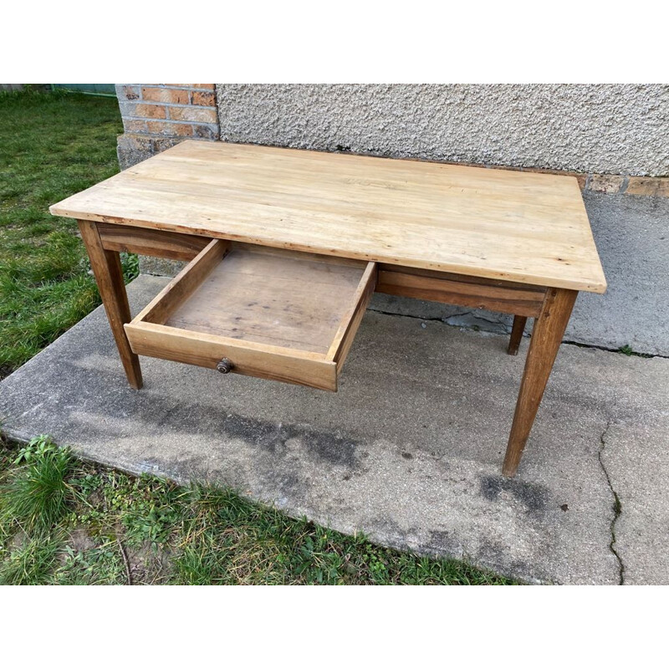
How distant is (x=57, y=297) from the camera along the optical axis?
111 inches

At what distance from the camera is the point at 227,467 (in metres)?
1.86

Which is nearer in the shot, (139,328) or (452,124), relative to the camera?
(139,328)

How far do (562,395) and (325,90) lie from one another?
5.37 ft

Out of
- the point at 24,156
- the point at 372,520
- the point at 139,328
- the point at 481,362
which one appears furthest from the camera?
the point at 24,156

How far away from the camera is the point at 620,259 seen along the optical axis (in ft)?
7.66

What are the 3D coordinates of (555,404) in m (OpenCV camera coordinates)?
(0.90, 0.28, 2.18)

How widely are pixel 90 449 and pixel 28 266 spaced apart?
1638 millimetres

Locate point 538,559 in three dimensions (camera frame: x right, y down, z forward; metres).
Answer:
(0.60, 0.67, 1.59)

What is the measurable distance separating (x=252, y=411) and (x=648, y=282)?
1.80 meters

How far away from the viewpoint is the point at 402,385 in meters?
2.25

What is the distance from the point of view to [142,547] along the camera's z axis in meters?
1.64

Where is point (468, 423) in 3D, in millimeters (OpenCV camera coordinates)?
(517, 343, 2068)

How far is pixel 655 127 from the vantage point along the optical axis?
2.06 m

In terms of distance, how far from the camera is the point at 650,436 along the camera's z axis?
6.70ft

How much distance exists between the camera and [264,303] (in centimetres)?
160

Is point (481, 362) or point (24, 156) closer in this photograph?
point (481, 362)

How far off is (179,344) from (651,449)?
1.73m

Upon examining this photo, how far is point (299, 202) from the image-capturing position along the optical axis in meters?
1.81

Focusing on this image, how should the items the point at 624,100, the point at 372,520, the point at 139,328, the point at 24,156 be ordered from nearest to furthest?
the point at 139,328 < the point at 372,520 < the point at 624,100 < the point at 24,156

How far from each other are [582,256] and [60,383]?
6.51 feet

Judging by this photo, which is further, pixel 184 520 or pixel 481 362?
pixel 481 362

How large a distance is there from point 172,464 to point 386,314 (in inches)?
52.1
